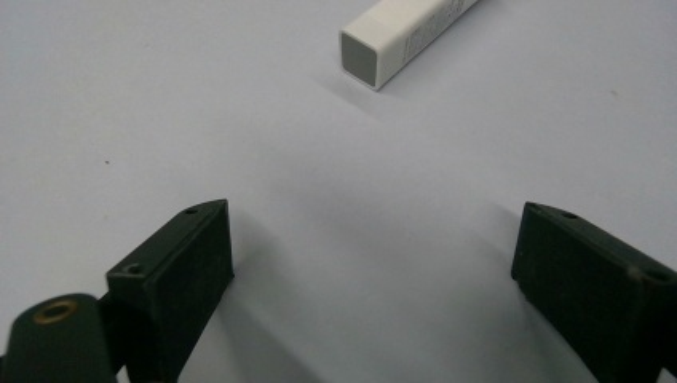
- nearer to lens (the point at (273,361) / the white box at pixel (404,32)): the point at (273,361)
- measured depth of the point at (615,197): 0.109 m
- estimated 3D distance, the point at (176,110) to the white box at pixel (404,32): 0.088 m
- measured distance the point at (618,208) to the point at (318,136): 0.099 m
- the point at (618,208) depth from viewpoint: 0.107 m
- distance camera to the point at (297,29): 0.151 m
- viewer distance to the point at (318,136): 0.122 m
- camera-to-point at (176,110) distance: 0.130 m
